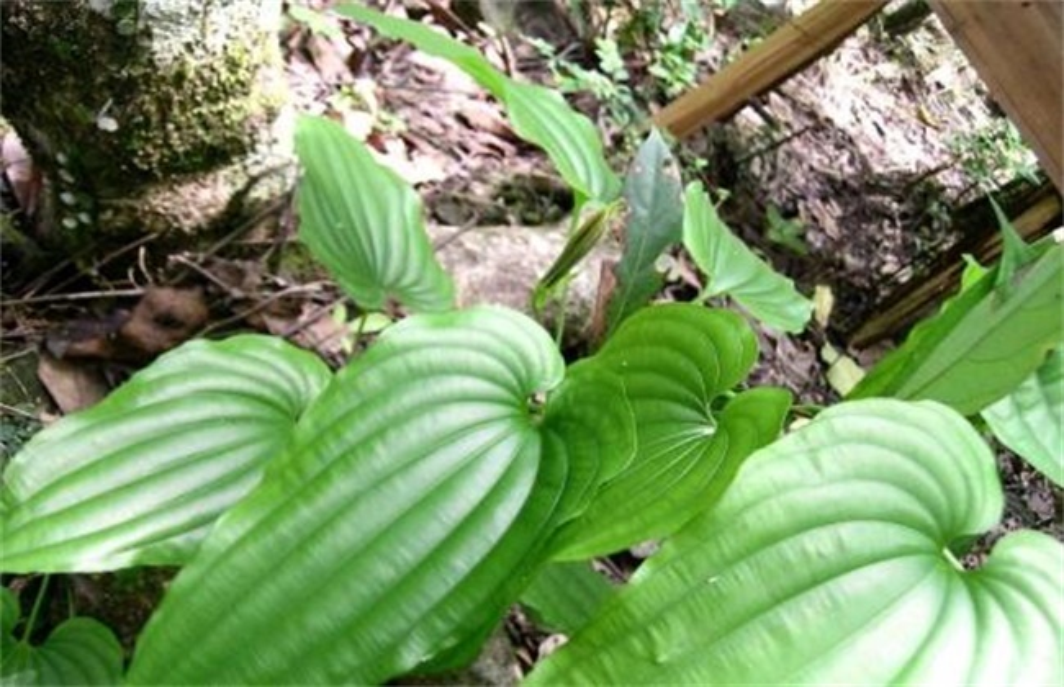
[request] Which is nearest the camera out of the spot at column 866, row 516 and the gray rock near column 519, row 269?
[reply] I'd say the spot at column 866, row 516.
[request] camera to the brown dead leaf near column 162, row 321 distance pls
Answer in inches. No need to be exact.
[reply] The camera is 63 in from the brown dead leaf near column 162, row 321.
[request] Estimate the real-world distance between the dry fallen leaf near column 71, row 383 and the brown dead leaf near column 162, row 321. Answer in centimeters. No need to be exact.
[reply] About 10 cm, straight-line.
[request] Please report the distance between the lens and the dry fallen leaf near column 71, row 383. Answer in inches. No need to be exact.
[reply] The depth is 62 in.
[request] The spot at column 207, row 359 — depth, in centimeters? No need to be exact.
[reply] Approximately 134 cm.
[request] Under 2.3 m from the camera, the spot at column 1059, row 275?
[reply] yes
